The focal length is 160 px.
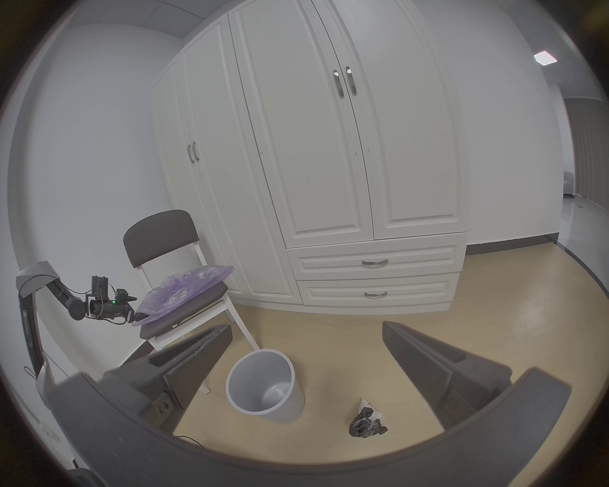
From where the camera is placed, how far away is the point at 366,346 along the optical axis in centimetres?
65.7

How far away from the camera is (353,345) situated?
0.680 metres

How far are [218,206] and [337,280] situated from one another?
72.0 centimetres

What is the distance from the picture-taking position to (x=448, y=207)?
480 mm

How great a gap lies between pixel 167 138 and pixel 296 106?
34.22 inches

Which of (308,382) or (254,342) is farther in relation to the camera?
(254,342)

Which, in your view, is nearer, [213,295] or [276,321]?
[213,295]

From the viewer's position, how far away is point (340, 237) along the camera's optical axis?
2.207 feet

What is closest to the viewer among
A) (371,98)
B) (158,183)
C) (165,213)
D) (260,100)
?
(371,98)

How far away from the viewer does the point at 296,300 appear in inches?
36.31

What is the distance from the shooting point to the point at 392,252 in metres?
0.622

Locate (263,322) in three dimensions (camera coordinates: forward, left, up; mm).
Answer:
(949, 255, -488)

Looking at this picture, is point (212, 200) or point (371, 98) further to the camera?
point (212, 200)

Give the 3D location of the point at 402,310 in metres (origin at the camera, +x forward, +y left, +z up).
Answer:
(0.736, -0.504, -0.341)

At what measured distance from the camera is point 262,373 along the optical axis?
522mm

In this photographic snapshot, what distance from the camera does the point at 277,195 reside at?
26.74 inches

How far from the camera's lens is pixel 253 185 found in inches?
27.24

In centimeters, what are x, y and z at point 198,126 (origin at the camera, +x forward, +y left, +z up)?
(63.6, 54.7, 60.5)

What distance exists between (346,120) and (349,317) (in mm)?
911

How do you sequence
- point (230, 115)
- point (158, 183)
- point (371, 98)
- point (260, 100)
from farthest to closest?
1. point (158, 183)
2. point (230, 115)
3. point (260, 100)
4. point (371, 98)

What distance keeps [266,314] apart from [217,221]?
65.6 cm

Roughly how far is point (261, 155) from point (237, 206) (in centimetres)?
27.9

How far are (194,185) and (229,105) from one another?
1.560 feet
